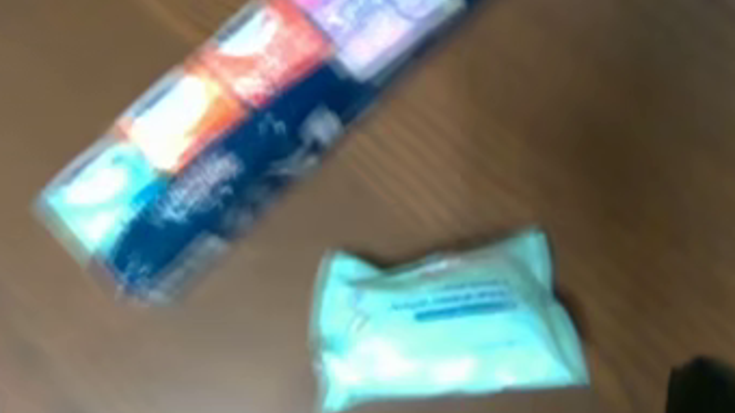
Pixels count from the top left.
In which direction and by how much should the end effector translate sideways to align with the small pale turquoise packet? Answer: right 5.9 cm
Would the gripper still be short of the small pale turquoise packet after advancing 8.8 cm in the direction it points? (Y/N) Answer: Y
